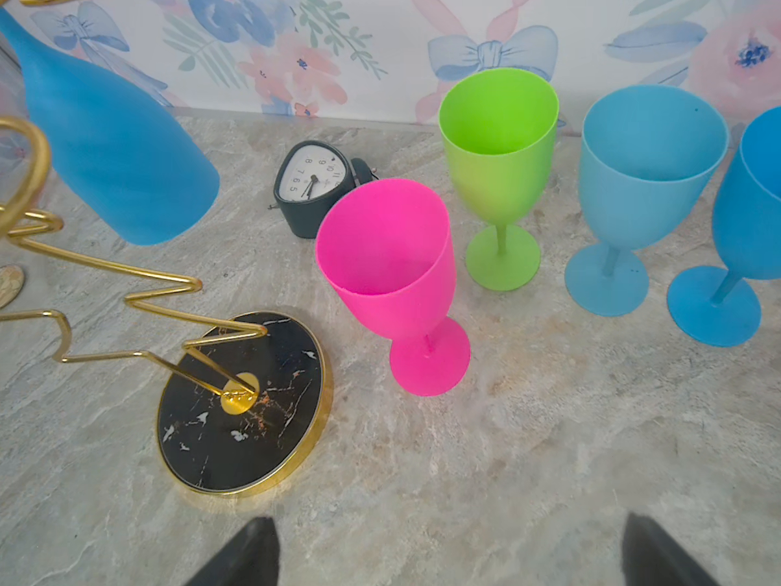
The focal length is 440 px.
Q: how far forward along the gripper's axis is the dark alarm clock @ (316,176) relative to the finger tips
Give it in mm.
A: 399mm
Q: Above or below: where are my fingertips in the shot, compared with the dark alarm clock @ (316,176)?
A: below
